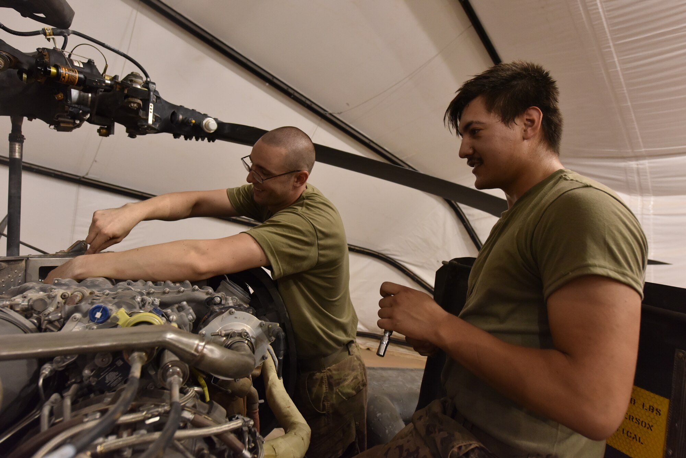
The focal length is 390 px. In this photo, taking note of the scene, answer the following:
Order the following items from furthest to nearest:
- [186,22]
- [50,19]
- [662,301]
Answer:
[186,22]
[50,19]
[662,301]

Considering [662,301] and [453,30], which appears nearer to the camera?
[662,301]

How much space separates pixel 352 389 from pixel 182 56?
7.19ft

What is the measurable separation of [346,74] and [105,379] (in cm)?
239

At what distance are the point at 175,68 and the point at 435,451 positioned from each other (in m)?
2.52

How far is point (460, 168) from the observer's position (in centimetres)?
323

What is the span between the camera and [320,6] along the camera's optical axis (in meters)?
2.27

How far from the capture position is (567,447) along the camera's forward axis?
708mm

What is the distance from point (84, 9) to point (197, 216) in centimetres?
147

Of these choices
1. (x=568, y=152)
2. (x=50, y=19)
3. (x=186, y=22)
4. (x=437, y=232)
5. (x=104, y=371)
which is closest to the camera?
(x=104, y=371)

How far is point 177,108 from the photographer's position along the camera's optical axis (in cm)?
153

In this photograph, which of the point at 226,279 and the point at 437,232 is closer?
the point at 226,279

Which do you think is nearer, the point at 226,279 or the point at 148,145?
the point at 226,279

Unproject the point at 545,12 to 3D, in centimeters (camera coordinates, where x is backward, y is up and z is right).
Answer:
(-201, 111, 104)

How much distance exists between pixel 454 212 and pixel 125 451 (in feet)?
11.6

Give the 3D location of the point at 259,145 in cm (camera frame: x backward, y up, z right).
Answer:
(-138, 29, -29)

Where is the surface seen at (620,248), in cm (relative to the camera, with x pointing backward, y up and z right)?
(-61, -3, 43)

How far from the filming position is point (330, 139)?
3076 millimetres

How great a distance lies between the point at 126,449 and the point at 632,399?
0.95 meters

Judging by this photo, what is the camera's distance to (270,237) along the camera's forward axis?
113cm

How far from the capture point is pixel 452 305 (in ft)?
3.84

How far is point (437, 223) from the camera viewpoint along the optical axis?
378 centimetres

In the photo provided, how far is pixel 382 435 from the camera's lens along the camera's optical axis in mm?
1523
